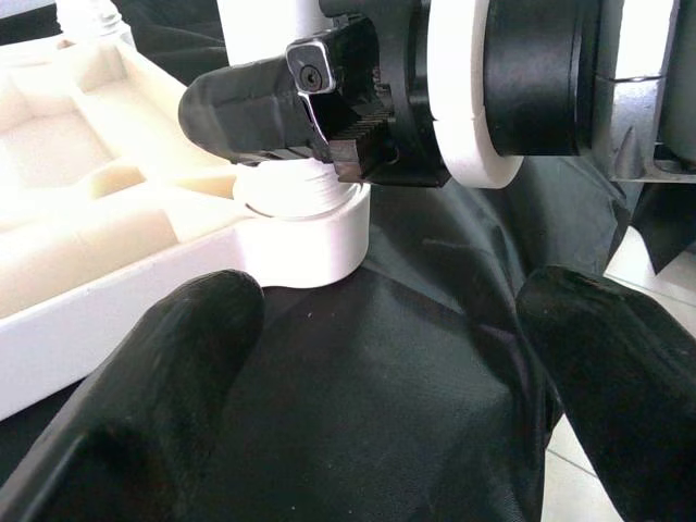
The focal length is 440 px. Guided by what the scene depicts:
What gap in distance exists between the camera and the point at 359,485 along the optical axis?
0.13m

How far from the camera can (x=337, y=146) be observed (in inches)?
4.34

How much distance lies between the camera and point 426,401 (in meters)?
0.15

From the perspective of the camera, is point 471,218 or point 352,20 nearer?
point 352,20

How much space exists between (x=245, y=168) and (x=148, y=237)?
0.152 feet

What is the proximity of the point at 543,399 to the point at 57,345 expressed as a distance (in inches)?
6.41

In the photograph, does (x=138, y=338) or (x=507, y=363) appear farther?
(x=507, y=363)

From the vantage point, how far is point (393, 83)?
100 millimetres

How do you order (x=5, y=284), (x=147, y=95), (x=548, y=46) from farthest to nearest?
(x=147, y=95)
(x=5, y=284)
(x=548, y=46)

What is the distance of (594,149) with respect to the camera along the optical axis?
0.09 meters

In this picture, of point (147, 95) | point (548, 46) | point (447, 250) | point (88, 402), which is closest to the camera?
point (88, 402)

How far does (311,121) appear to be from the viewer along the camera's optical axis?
0.11 metres

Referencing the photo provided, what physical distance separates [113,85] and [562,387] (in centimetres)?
33.5

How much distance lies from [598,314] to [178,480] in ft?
0.23

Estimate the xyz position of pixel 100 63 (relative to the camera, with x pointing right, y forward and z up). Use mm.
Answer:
(-173, 303, 136)

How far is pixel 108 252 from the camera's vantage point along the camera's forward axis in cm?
16.2

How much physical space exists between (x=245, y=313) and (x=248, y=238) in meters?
0.08

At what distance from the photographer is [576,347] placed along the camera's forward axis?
7.7 centimetres

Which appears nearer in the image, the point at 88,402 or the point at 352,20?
the point at 88,402

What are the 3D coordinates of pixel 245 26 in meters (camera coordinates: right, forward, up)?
(-0.032, 0.133, 0.071)

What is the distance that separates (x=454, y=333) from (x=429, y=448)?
0.154 ft

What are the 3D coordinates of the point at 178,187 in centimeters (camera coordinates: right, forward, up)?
(-6.8, 17.5, 2.9)

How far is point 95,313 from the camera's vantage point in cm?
14.1
